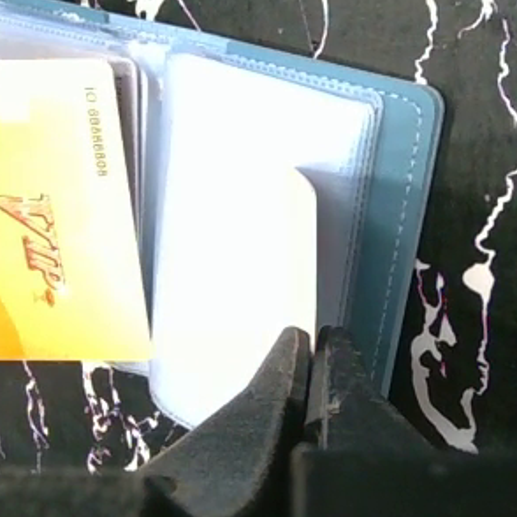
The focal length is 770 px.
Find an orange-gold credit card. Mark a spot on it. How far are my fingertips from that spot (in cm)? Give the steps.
Where the fingertips would meet: pixel (314, 344), depth ≈ 14.9 cm
Orange-gold credit card: pixel (34, 227), depth ≈ 20.3 cm
Forward = object depth - fingertip depth = 20.3 - 14.9 = 5.4 cm
Right of the fingertips ≈ -7.8 cm
Down from the fingertips ≈ -2.5 cm
Distance = √(forward² + right² + down²) = √(5.4² + (-7.8)² + (-2.5)²) = 9.8 cm
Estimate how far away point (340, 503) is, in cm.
3.3
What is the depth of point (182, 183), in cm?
19.4
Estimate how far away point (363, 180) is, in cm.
16.9
